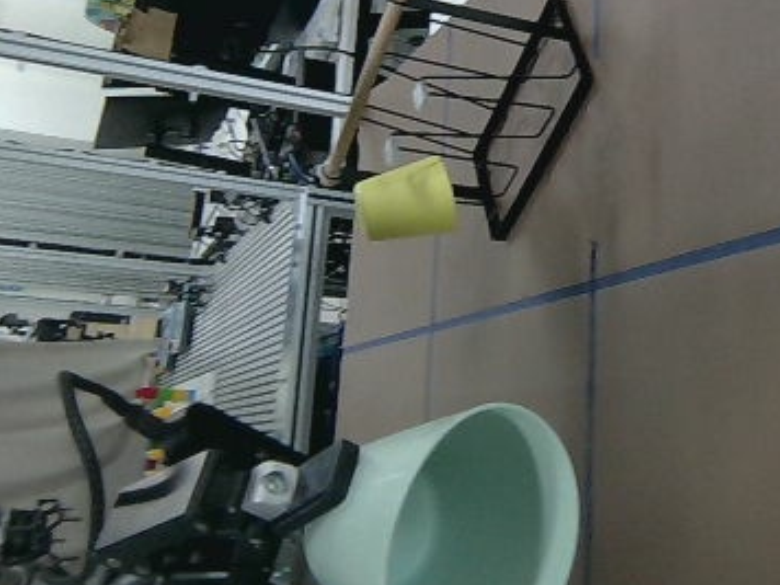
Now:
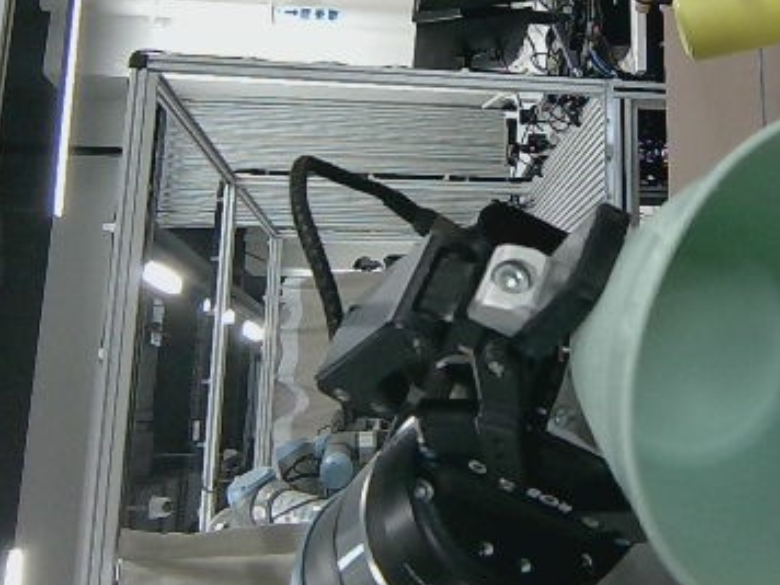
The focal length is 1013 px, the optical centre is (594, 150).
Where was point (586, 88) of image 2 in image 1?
[279, 192]
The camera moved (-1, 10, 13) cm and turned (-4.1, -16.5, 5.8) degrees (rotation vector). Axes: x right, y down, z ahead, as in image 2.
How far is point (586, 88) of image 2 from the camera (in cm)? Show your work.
In image 1: (279, 192)
Lens distortion: small
With the camera's turn undone = (279, 192) rotated by (4.1, 16.5, -5.8) degrees = (582, 135)
Disparity in y = 135 - 88 = 47 px
Pixels from centre = 135 - 150 = -15 px
Depth = (focal length * move down - pixels from centre * move ahead) / disparity = (1013 * 10 - (-15) * 13) / 47 = (10130 - (-195)) / 47 = 10325 / 47 = 219.7 cm
